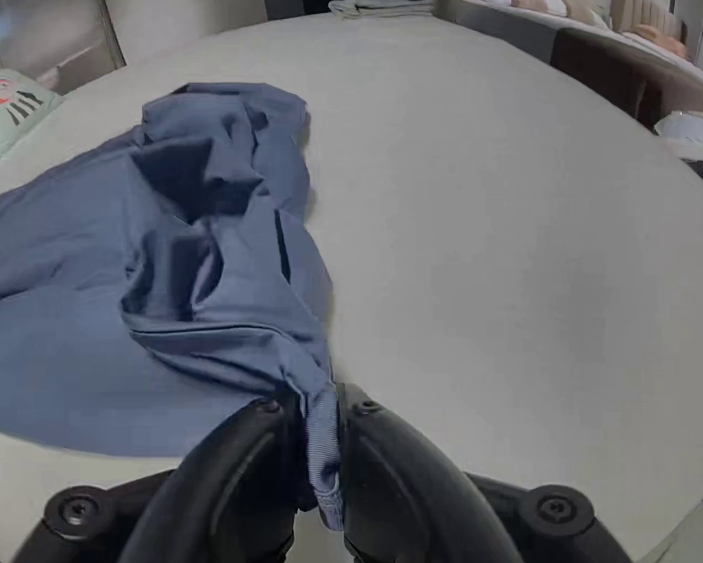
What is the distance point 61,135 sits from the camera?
15.79 inches

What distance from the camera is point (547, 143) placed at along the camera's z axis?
0.228 meters

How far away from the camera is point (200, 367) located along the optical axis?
0.123 metres

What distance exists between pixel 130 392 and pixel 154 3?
304.9 cm

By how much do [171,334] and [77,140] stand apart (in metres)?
0.503

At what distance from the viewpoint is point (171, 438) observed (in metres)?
0.115

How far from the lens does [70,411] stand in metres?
0.114

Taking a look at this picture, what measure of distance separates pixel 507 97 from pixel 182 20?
9.322 feet

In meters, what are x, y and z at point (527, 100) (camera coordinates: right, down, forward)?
(0.210, -0.203, 0.287)

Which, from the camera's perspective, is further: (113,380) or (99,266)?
(99,266)

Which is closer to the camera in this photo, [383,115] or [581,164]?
[581,164]

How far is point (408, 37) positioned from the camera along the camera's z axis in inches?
19.78

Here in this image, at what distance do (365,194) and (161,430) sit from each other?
175mm

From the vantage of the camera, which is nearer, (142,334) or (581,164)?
(142,334)

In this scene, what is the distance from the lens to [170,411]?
120 mm

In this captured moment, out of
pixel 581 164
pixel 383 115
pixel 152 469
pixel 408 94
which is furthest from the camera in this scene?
pixel 408 94

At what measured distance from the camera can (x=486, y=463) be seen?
106mm

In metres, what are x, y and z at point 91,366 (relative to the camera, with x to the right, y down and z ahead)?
(-0.138, 0.050, 0.126)

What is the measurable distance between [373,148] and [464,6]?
8.850 ft

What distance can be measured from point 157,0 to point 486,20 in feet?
8.555

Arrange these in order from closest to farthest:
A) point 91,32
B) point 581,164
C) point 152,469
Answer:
point 152,469
point 581,164
point 91,32

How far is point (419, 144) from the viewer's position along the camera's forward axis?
22.7 centimetres

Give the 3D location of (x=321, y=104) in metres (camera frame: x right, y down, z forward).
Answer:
(-0.029, -0.182, 0.287)
